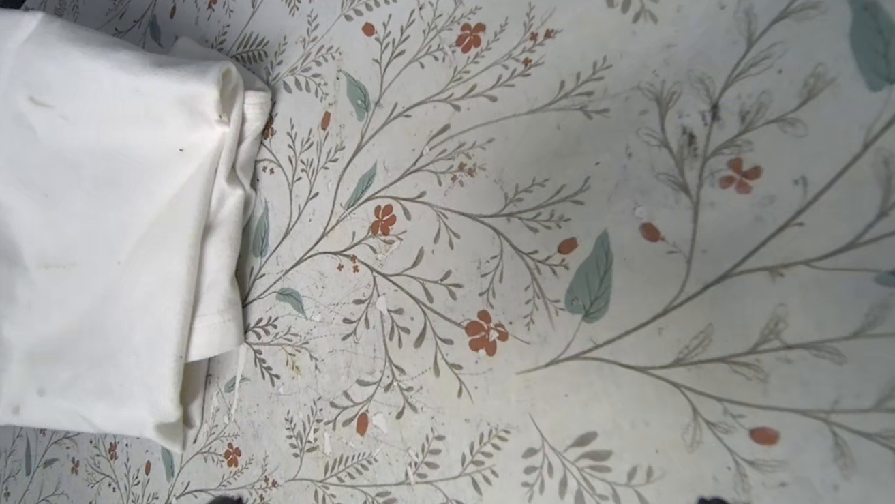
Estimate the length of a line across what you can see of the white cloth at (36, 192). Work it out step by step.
Real span ≈ 21.9 cm
Endpoints: (8, 423), (58, 19)
Span in pixels = √((58 − 8)² + (423 − 19)²) = 407 px
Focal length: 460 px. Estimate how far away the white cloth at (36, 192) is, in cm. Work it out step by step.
Depth = focal length × real span ÷ span in pixels = 460 × 21.9 ÷ 407 = 24.8 cm
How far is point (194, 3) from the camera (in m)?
0.322
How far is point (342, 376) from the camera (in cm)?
23.3
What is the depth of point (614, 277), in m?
0.173
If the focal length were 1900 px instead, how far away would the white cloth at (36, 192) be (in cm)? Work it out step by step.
Depth = focal length × real span ÷ span in pixels = 1900 × 21.9 ÷ 407 = 102.2 cm
